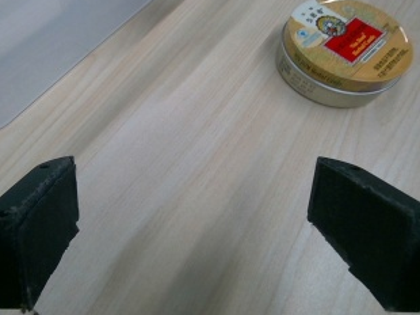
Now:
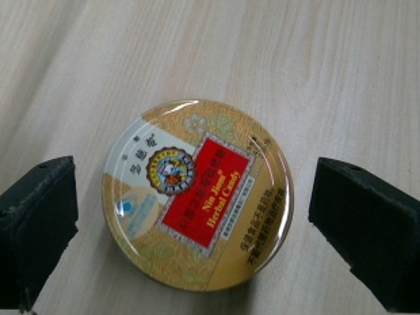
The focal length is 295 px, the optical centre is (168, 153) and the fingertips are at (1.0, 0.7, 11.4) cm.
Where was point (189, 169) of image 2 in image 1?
[343, 28]
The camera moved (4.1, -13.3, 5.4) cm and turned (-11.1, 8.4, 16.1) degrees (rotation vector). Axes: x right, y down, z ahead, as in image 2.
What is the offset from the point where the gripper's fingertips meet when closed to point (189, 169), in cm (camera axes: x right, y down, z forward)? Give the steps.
Same point in image 1: (343, 28)
Lens distortion: small
Without the rotation = (343, 28) rotated by (11.1, -8.4, -16.1) degrees = (256, -76)
Disparity in y = -76 − 169 = -245 px
Pixels from centre = -76 − 153 = -229 px
Depth = (focal length × move down − pixels from centre × move ahead) ÷ disparity = (295 × (-13.3) − (-229) × 5.4) ÷ (-245) = (-3923.5 − (-1236.6)) ÷ (-245) = -2686.9 ÷ (-245) = 11.0 cm
Right of the camera = (x − centre x) × depth ÷ focal length = (189 − 168) × 11.0 ÷ 295 = 0.8 cm
Down from the camera = (y − centre y) × depth ÷ focal length = (169 − 153) × 11.0 ÷ 295 = 0.6 cm
Offset = (right, down, depth) − fingertips = (0.8, 0.6, 11.0) − (1.0, 0.7, 11.4) = (-0.2, -0.1, -0.4) cm
Between the fingers? yes
